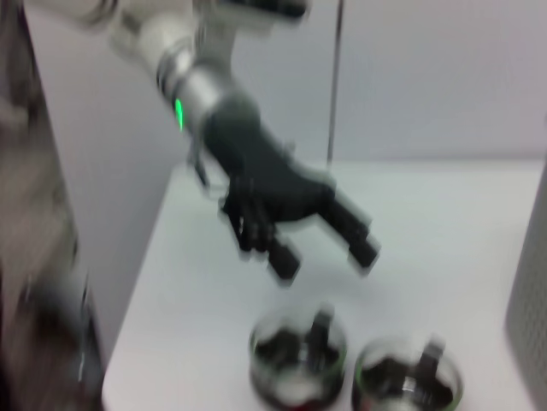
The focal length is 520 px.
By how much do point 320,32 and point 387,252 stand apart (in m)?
0.306

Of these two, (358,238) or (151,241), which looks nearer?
(358,238)

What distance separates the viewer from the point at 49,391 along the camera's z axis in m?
1.199

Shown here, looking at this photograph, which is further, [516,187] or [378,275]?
[516,187]

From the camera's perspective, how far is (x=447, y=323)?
1.582ft

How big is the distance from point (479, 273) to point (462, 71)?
30.8 cm

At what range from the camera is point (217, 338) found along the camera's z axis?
46.8 cm

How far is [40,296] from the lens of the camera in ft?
4.802

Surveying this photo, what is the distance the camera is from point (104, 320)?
3.095 feet

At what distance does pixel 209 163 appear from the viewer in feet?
2.571

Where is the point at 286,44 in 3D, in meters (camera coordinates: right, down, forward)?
(0.011, -0.217, 0.692)

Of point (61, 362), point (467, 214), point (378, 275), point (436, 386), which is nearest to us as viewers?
point (436, 386)

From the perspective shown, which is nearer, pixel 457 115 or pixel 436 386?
pixel 436 386

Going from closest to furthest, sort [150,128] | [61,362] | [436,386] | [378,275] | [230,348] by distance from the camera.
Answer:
[436,386], [230,348], [378,275], [150,128], [61,362]

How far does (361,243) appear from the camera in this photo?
0.420 m

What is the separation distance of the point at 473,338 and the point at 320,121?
1.275ft

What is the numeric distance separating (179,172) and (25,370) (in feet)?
2.637

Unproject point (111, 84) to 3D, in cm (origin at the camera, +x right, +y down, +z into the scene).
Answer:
(-23.3, -17.1, 72.7)

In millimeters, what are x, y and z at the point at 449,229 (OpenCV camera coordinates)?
(203, 26, 616)

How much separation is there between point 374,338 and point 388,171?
1.098 feet

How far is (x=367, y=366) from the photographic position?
15.08 inches

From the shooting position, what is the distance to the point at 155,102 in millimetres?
739

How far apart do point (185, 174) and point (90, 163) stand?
0.153 m
